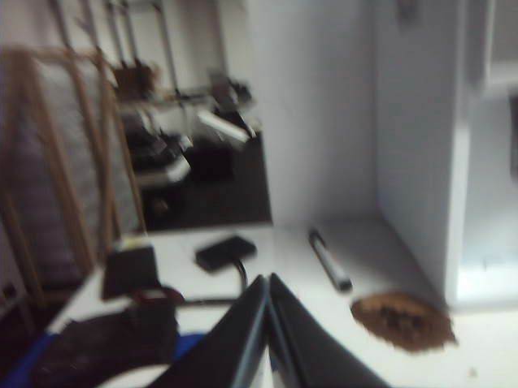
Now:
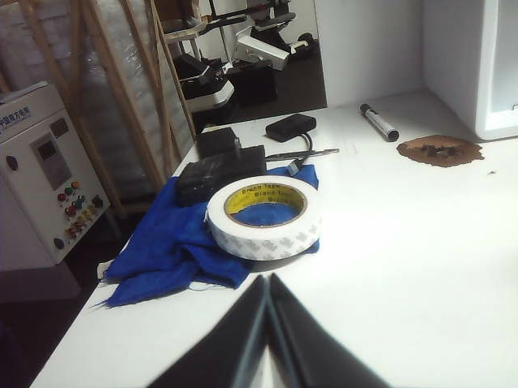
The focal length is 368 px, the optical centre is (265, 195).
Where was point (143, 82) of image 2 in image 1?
[86, 158]
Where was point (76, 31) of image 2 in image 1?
[14, 102]
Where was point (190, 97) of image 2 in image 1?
[142, 173]
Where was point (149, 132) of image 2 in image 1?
[85, 211]
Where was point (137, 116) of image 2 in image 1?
[72, 193]
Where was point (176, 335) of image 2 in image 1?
out of view
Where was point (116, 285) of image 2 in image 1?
out of view
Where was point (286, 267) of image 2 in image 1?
out of view
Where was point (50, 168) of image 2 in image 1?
out of view
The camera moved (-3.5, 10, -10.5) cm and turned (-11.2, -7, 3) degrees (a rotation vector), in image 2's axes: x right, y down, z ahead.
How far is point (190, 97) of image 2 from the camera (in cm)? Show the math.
Same point in image 1: (142, 173)
Lens distortion: small
Without the rotation = (142, 173) rotated by (11.2, 7, -3) degrees = (185, 106)
Parallax in y = 106 - 97 = 9 px, too small to triangulate
Depth by eye ≈ 329.5 cm
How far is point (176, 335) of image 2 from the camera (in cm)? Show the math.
Same point in image 1: out of view, so can't triangulate
Depth by eye ≈ 31.7 cm
